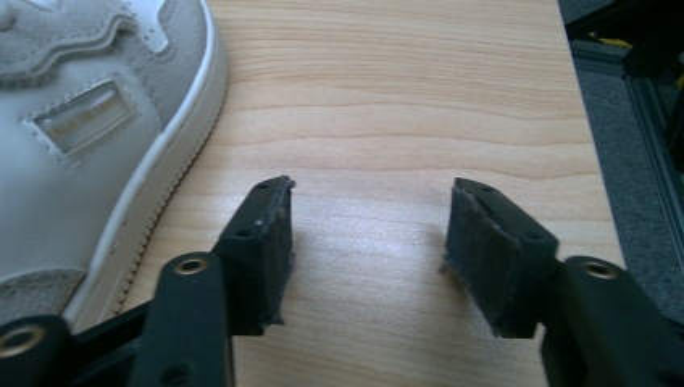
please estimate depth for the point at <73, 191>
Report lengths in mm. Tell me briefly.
The point at <73, 191> sits about 82 mm away.
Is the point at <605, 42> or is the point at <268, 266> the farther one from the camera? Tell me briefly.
The point at <605, 42> is the more distant one.
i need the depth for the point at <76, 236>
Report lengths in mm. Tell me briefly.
Maybe 83 mm.
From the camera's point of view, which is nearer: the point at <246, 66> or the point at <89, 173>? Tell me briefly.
The point at <89, 173> is closest.
